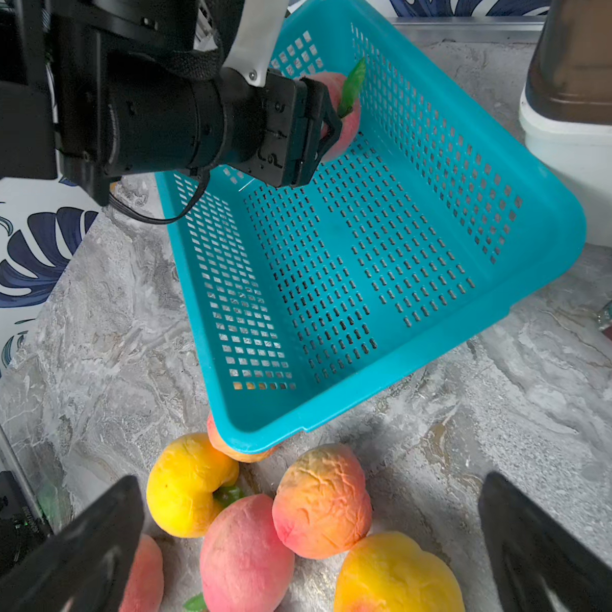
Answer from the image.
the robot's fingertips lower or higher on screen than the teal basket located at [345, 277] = lower
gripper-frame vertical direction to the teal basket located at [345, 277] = down
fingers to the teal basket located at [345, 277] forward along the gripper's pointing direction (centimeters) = 26.1
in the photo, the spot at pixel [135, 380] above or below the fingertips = above
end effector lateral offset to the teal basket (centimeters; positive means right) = 2.8
